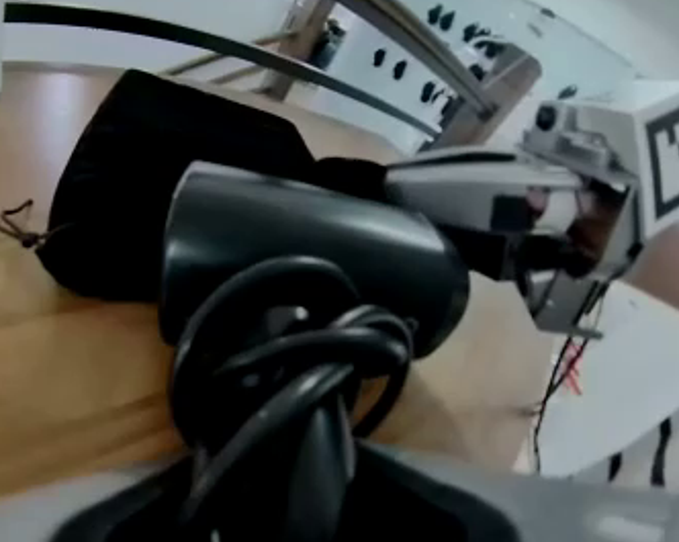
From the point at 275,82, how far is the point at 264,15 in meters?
0.552

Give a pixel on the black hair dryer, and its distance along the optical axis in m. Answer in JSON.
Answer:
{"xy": [305, 266], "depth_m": 0.107}

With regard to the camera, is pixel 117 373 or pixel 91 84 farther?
pixel 91 84

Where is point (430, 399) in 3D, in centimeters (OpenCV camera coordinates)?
(6.8, 9.2, 21.6)

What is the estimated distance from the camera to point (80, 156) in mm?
168

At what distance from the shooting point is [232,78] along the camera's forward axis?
7.183ft

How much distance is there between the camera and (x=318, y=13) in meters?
2.129

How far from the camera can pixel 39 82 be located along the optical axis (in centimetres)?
20.4

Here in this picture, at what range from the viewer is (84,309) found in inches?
4.75

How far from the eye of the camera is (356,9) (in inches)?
22.11

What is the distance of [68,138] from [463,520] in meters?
0.324

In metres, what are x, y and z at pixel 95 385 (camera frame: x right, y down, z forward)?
(-0.107, 0.051, 0.105)

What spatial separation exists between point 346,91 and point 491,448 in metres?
0.765

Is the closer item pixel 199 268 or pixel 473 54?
pixel 199 268

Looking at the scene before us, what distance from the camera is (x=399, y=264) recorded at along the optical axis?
12.9 centimetres

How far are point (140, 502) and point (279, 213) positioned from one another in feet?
0.337

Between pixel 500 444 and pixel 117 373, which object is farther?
pixel 500 444

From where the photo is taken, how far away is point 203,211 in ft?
0.330
